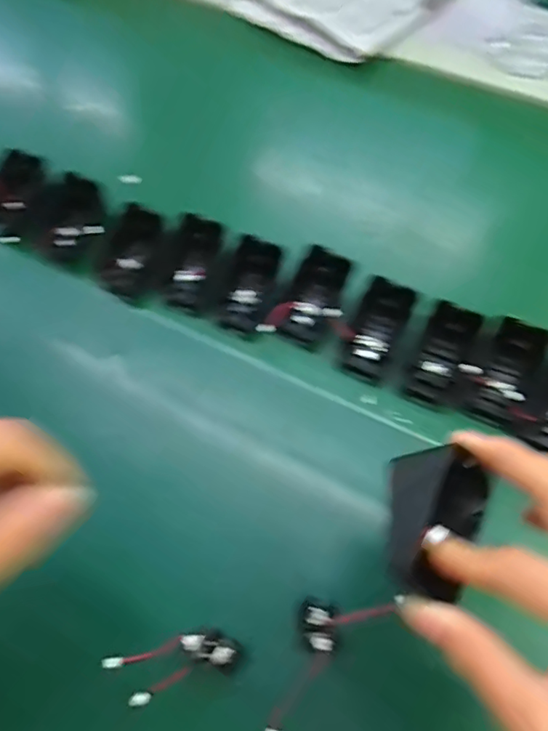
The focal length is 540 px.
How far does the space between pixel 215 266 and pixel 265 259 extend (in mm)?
41

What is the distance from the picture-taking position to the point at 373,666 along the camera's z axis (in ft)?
1.179

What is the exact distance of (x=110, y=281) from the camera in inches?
17.94

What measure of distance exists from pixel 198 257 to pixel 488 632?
1.098 feet

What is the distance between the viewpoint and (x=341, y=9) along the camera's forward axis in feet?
2.023

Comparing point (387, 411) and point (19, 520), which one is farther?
point (387, 411)

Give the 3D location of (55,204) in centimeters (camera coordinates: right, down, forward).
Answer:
(-19.0, -14.0, 47.2)

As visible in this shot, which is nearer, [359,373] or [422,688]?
[422,688]

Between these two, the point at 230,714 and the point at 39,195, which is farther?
the point at 39,195

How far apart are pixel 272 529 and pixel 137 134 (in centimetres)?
103.6

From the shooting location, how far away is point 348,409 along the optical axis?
1.306 ft

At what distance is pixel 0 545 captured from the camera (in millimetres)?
214

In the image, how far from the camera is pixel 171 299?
1.473ft

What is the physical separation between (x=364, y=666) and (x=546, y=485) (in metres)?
0.206

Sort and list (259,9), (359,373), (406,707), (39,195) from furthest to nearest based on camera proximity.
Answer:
(259,9) → (39,195) → (359,373) → (406,707)

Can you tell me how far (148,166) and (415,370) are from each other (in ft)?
3.326

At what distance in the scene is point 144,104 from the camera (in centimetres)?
112.5

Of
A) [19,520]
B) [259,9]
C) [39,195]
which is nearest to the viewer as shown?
[19,520]

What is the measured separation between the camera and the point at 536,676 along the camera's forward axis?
198 mm

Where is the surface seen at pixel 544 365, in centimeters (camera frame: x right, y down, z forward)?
(18.8, 0.0, 37.8)

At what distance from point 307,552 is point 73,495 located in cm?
20.6

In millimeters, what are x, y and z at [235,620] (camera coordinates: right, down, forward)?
(-27, 174, 371)

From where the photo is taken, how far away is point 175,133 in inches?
46.27
